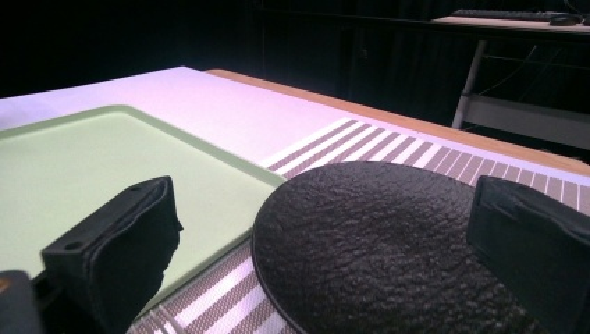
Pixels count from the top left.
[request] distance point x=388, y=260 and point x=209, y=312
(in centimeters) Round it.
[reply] ~12 centimetres
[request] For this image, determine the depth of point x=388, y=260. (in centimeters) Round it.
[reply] ~21 centimetres
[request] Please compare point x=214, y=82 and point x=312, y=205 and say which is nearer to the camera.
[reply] point x=312, y=205
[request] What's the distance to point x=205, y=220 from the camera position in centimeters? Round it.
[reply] ~26 centimetres
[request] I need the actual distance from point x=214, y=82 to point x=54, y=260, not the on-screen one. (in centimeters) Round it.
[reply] ~63 centimetres
